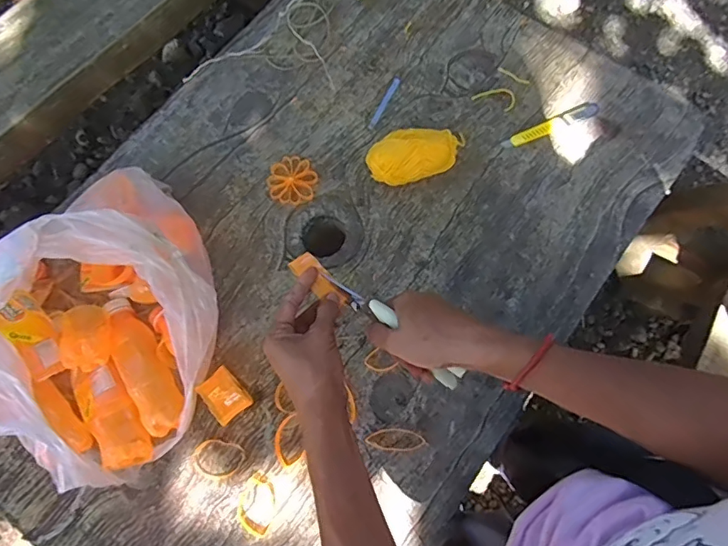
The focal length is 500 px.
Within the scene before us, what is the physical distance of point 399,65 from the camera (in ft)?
2.337

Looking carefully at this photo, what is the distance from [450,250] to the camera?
2.082 feet

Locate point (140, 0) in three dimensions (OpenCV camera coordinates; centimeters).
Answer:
(-46.9, -57.3, 105.8)

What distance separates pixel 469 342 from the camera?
0.392 metres

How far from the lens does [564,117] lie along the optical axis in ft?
2.216

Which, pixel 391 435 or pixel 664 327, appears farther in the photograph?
pixel 664 327

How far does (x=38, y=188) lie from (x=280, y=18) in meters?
1.098

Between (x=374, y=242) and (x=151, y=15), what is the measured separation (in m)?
0.784

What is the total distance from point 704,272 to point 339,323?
0.892 m

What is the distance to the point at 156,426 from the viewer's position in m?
0.534

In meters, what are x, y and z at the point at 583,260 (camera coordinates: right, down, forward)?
(0.275, -0.016, 0.630)

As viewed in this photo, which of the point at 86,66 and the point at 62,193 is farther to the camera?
the point at 62,193

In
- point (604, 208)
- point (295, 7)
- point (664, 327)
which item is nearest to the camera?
point (604, 208)

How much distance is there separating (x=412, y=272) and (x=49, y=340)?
0.413 metres

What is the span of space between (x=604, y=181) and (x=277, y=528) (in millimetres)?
580

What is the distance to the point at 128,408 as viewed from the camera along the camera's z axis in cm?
55.4

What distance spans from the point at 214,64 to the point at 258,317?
0.374m

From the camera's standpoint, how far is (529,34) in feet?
2.371

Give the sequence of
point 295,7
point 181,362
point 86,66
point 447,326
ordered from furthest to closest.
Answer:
point 86,66, point 295,7, point 181,362, point 447,326

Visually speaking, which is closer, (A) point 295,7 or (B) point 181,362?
(B) point 181,362

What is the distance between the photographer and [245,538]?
0.542 meters

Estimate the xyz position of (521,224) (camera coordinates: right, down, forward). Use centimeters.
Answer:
(20.2, -6.1, 64.4)

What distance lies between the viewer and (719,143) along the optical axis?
4.967 ft
